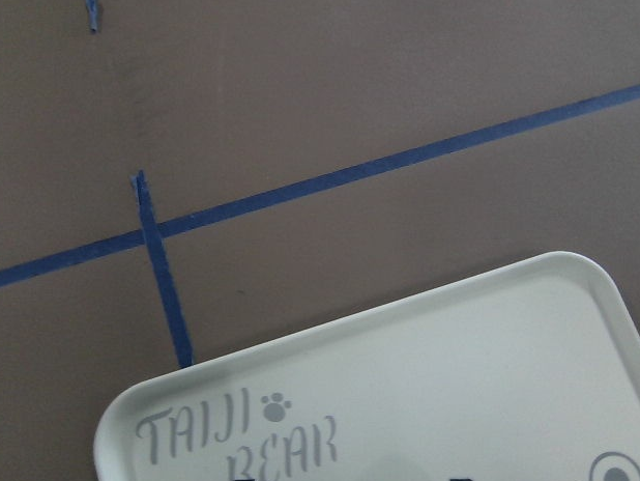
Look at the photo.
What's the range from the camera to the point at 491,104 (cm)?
33.0 centimeters

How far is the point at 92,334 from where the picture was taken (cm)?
27.4 centimeters

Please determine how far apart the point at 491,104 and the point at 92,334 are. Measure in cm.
29.2 centimeters

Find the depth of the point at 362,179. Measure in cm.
30.9 centimeters

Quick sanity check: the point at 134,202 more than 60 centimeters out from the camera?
Nope

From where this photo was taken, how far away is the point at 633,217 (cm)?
31.7 centimeters

